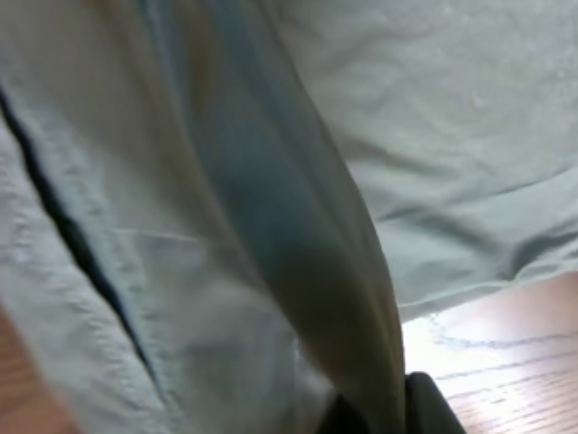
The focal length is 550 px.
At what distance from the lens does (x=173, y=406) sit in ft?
1.061

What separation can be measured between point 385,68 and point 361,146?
40 millimetres

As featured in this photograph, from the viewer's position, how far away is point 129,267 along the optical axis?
0.304m

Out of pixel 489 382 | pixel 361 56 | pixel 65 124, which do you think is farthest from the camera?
pixel 489 382

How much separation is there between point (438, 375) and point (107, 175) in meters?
0.208

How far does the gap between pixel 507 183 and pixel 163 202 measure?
0.177m

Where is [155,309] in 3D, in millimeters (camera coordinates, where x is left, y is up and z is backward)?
(69, -49, -309)

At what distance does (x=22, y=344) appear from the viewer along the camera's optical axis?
0.328m

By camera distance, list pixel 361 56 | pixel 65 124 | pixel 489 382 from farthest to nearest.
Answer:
pixel 489 382
pixel 65 124
pixel 361 56

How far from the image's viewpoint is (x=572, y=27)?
0.824 feet

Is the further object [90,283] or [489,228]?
[90,283]

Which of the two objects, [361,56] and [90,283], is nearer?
[361,56]

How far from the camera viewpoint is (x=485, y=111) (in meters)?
0.267

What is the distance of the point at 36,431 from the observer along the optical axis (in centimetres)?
34.3

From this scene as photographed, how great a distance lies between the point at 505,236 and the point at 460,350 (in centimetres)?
7.2

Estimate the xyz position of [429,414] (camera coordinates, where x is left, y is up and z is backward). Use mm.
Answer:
(-19, -27, -73)

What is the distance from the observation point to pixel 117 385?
0.324 meters

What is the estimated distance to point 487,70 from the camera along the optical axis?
0.261 m

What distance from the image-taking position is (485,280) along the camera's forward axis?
0.292 meters

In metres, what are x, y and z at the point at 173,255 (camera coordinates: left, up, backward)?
(0.057, -0.020, -0.299)

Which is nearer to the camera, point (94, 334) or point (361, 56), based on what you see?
point (361, 56)

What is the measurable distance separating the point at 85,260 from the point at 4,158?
6.3cm

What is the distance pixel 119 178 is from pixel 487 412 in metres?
0.243
